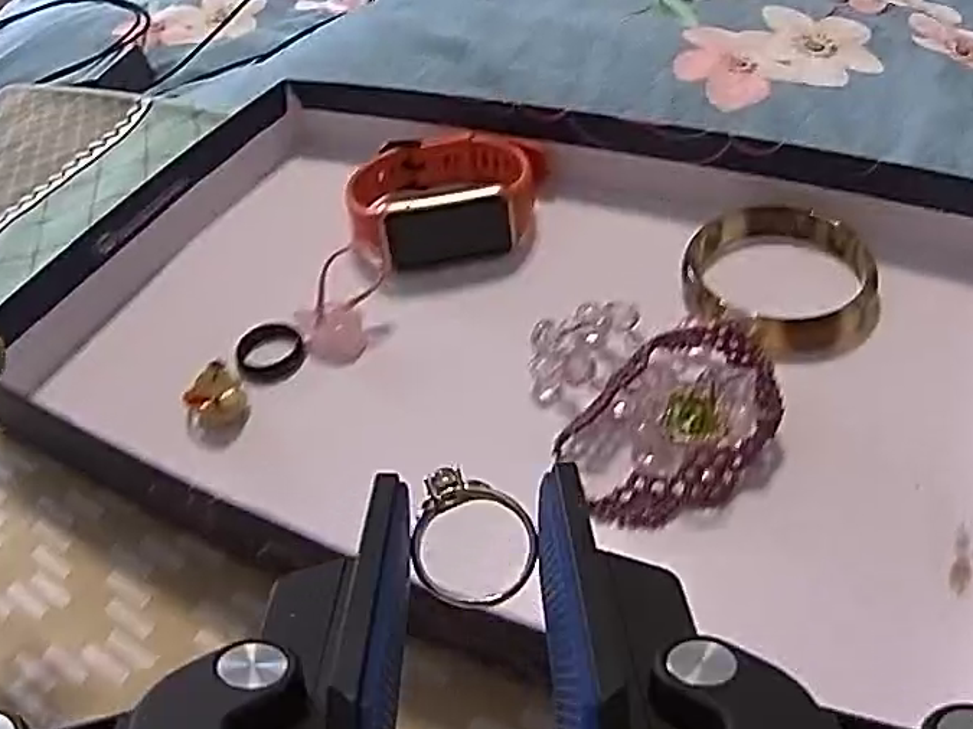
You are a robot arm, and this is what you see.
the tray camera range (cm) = 18.7
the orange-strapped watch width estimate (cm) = 6.3
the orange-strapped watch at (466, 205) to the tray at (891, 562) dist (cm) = 16.8
